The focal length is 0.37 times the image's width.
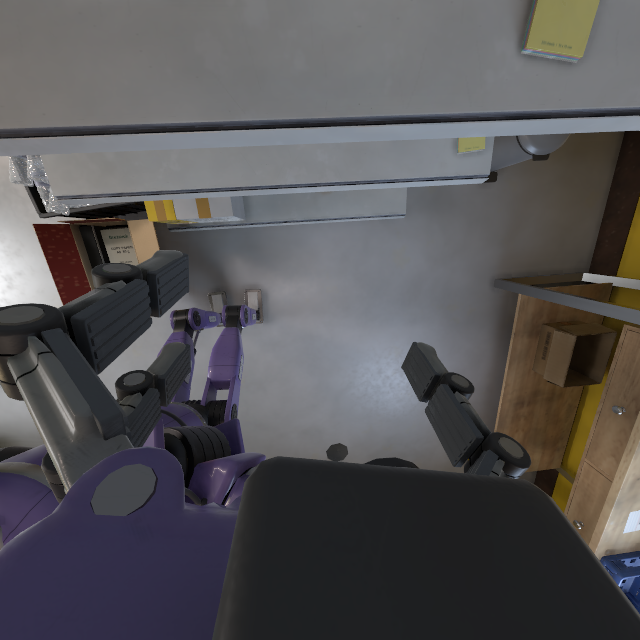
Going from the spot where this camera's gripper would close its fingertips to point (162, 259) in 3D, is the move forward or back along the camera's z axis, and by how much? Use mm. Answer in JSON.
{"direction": "back", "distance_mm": 42}

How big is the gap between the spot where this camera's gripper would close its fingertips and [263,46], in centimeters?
35.7

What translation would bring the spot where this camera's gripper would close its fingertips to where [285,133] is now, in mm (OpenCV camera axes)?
(-35, -247, 178)

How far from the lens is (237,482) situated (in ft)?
0.999

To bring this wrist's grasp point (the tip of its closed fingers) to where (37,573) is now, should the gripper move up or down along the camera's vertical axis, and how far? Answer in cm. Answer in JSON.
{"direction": "down", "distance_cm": 1.7}

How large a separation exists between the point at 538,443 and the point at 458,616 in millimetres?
2524

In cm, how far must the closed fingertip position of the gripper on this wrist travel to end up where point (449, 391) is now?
8.0

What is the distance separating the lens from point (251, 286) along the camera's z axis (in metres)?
1.527

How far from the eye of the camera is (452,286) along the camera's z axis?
163.6 cm

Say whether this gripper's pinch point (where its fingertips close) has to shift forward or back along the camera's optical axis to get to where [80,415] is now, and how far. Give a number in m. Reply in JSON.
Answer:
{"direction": "back", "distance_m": 0.106}

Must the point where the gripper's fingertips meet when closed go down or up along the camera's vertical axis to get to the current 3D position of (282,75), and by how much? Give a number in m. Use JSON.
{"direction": "up", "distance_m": 0.298}

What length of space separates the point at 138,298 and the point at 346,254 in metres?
1.492

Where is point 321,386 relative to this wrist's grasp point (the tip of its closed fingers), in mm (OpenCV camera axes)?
(19, 441, 1619)

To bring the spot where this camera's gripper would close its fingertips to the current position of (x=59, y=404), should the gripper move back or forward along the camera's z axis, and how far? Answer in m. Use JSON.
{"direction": "back", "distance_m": 0.103}

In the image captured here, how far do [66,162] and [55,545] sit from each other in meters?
0.980

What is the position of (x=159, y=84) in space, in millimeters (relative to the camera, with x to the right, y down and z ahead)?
(-184, -270, 300)

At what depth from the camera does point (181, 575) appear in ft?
0.100

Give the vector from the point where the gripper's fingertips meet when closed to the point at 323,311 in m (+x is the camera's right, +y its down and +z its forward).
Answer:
(0.031, -0.063, 1.458)

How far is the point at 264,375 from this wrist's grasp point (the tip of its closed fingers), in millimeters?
1635

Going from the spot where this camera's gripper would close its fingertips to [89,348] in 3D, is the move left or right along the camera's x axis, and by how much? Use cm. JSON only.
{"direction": "left", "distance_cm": 5.6}
